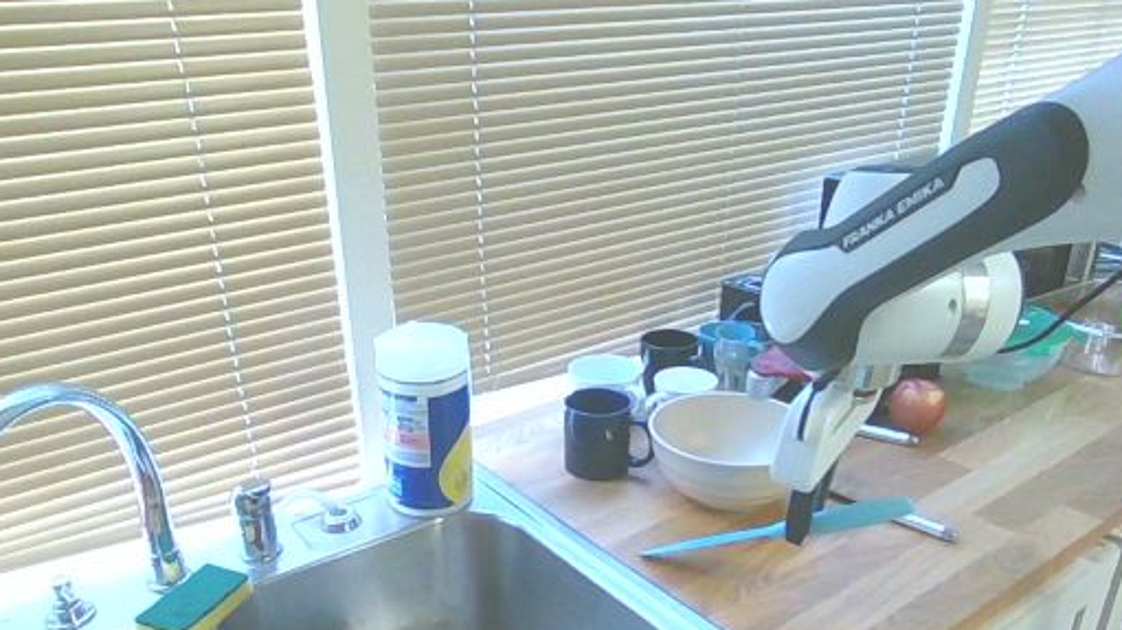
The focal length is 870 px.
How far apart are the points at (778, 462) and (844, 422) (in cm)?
8.3
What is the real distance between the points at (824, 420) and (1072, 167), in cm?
29.4
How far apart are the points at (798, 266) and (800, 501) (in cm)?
28.7
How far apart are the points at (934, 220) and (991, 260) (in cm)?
14.2
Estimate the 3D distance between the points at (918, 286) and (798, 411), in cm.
18.0
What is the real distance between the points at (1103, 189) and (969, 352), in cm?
20.6
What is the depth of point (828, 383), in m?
0.715
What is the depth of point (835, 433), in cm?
73.6
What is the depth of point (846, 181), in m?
0.686
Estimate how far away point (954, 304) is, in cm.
59.2
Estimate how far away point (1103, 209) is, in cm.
43.5
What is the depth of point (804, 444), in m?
0.702
